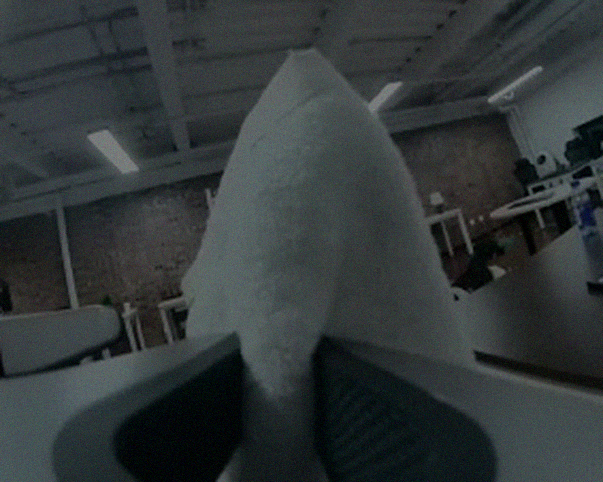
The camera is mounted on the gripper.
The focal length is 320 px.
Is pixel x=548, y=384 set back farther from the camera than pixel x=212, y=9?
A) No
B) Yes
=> A
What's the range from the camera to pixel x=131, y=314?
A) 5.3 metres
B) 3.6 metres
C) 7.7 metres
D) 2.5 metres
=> B
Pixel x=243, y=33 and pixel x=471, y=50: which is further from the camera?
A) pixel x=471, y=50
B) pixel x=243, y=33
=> A
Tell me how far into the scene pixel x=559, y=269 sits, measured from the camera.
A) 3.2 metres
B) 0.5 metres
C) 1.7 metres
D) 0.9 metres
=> D
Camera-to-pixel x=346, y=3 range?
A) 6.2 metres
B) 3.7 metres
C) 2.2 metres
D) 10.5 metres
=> C
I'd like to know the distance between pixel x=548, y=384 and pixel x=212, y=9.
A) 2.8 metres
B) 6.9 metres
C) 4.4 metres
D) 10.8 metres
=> A
